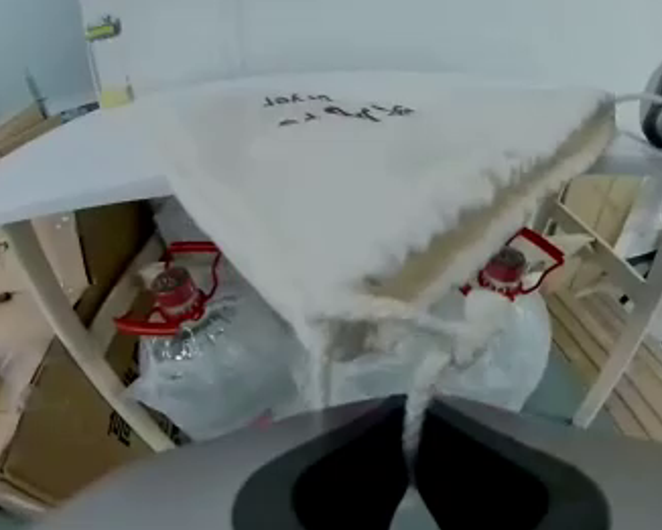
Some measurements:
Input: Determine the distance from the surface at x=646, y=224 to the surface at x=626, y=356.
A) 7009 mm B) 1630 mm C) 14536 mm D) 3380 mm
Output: B) 1630 mm
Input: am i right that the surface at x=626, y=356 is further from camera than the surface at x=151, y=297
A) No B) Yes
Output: A) No
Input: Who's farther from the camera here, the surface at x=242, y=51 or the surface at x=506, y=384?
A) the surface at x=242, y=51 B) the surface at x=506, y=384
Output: A) the surface at x=242, y=51
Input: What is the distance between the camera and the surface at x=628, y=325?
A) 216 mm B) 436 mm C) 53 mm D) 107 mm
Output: B) 436 mm
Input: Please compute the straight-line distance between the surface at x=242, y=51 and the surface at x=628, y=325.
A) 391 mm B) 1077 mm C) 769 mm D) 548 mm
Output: B) 1077 mm
